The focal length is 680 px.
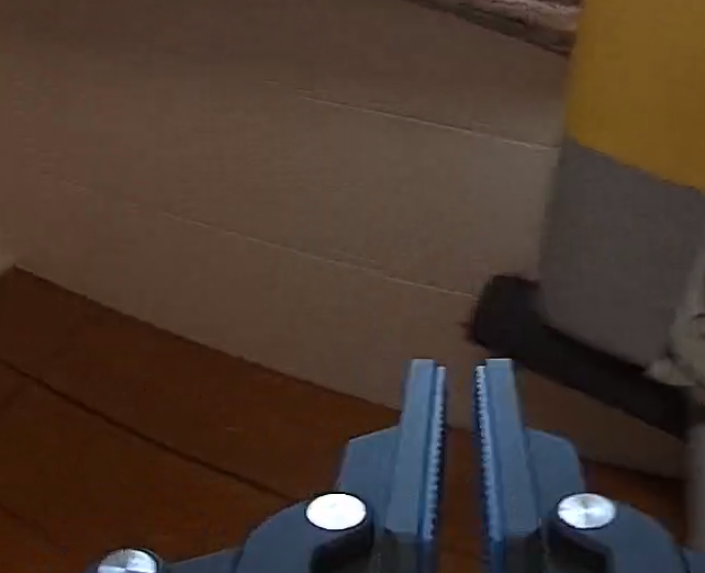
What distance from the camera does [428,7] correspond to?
1.20 metres

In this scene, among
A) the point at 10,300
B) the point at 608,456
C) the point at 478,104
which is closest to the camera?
the point at 478,104

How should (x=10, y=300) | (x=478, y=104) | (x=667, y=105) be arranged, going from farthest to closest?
(x=10, y=300)
(x=478, y=104)
(x=667, y=105)

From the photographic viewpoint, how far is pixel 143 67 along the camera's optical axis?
1.47 meters

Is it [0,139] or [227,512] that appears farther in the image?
[0,139]

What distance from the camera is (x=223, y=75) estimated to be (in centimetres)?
141.2

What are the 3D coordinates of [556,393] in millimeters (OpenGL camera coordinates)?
(457, -254, -1480)

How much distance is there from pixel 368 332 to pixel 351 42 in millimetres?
671

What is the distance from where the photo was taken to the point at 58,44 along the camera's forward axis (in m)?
1.53

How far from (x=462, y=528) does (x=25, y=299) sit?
1.41m

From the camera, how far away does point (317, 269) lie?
61.52 inches

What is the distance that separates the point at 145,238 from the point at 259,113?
515 mm

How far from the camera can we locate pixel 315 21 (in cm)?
128.3

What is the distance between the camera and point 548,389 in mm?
1479

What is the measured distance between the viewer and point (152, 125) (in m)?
1.54

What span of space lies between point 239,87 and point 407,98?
1.257ft

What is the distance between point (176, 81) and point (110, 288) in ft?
2.25

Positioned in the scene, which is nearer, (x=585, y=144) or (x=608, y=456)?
(x=585, y=144)

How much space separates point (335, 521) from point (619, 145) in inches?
39.28

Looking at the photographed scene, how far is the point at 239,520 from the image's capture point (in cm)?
141.6

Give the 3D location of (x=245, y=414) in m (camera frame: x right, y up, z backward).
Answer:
(-0.276, -0.327, -1.680)

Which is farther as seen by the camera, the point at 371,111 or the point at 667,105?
the point at 371,111

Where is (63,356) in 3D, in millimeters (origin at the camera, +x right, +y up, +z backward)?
(-805, -213, -1740)
